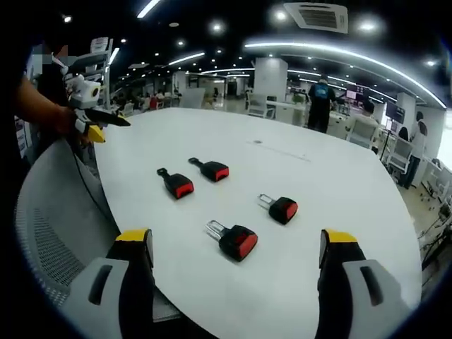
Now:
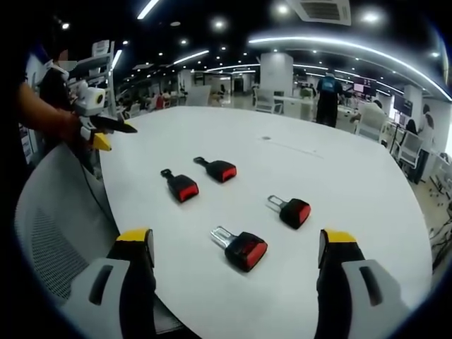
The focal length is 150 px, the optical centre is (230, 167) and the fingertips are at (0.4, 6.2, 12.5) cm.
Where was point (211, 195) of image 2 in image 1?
[205, 193]
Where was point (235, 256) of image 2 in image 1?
[229, 247]
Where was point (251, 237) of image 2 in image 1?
[242, 229]
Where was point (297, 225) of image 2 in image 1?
[285, 221]
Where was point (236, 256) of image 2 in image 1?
[229, 247]
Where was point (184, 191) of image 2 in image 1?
[180, 188]
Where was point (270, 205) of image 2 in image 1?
[260, 203]
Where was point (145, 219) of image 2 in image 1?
[141, 216]
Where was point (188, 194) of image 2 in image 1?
[183, 191]
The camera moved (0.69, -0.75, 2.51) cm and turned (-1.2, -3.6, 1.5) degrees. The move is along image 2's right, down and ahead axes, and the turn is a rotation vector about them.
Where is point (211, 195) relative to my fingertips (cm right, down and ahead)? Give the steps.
Match in image 1: (205, 193)
Lens distortion: small
Corrected for the turn = (205, 193) rotated by (1.2, 3.6, -1.5) degrees = (215, 190)
Shift in y = 190 - 195 = -5 px, too small to triangulate
Estimated depth ≈ 32.8 cm
Right of the camera = (x - centre x) · depth / focal length = (211 - 230) · 32.8 / 150 = -4.2 cm
Down from the camera = (y - centre y) · depth / focal length = (195 - 167) · 32.8 / 150 = 6.1 cm
Offset = (right, down, depth) - fingertips = (-4.2, 6.1, 32.8) - (0.4, 6.2, 12.5) = (-4.6, -0.1, 20.3) cm
Between the fingers? no
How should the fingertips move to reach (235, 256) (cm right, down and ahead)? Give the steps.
Match in image 1: (229, 247)
Lens distortion: too large to triangulate
Estimated depth ≈ 17.9 cm
Right of the camera ≈ 0.7 cm
Down from the camera ≈ 12.2 cm
Offset = (right, down, depth) - fingertips = (0.7, 12.2, 17.9) - (0.4, 6.2, 12.5) = (0.3, 6.0, 5.4) cm
Between the fingers? no
